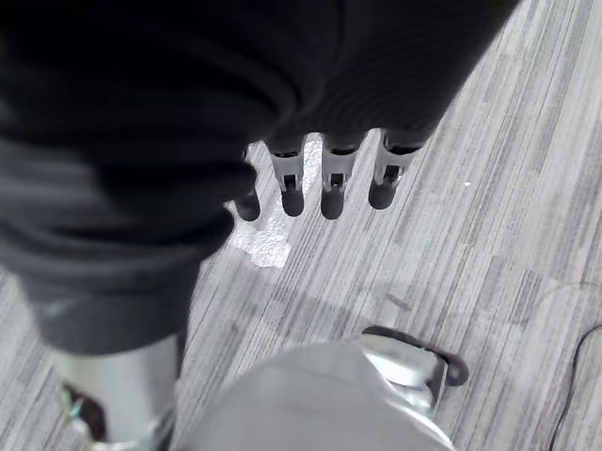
Does pixel column 432, row 209 sit beyond the 30 centimeters mark from the camera? (Y/N)
Y
Farther one, pixel column 356, row 43 or pixel column 439, row 277?
Pixel column 439, row 277
i need the depth for pixel column 431, row 181
A rough figure will do.
About 60 centimeters
Can you tell how far pixel column 54, row 400 is from the camera? A rough figure will do.
About 64 centimeters
Tell me the distance between pixel column 431, row 181 and pixel column 356, row 43. A rough figure will do.
About 61 centimeters
